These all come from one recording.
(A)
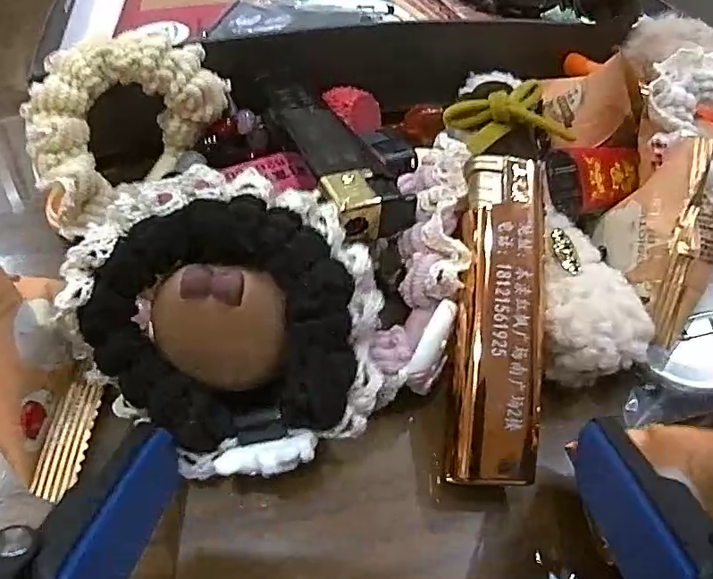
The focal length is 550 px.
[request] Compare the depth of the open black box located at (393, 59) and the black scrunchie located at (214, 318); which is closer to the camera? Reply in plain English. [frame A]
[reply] The black scrunchie sits closer.
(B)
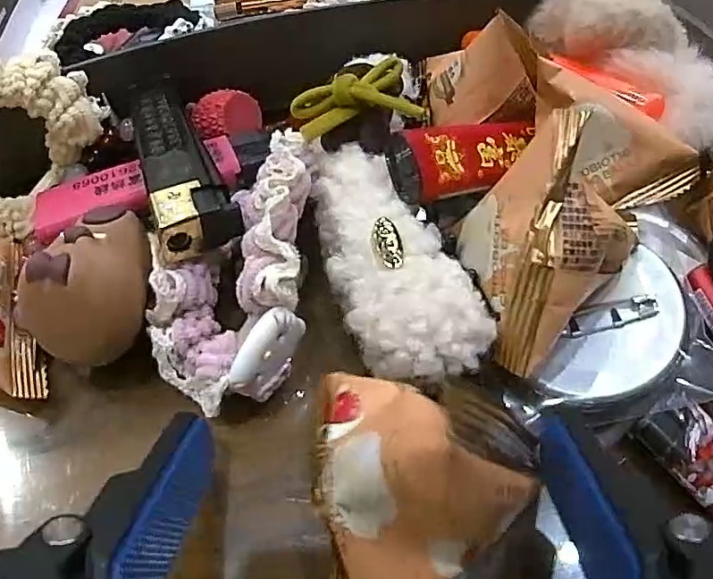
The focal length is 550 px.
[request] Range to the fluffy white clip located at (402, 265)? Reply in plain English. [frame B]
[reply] Maybe 12.2 cm.
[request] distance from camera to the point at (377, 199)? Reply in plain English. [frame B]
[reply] It's about 13.4 cm away.
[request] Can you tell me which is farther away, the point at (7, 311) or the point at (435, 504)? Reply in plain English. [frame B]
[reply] The point at (7, 311), I'd say.
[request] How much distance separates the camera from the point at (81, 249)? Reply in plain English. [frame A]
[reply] About 11.2 cm.
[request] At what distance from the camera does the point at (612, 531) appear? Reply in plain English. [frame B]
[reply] It's 7.4 cm away.
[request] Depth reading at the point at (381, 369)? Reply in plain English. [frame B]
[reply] That's 11.8 cm.
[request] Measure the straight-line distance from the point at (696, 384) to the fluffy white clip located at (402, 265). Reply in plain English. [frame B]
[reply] My estimate is 8.1 cm.
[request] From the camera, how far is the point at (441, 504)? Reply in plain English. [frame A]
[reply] It's 12.2 cm away.
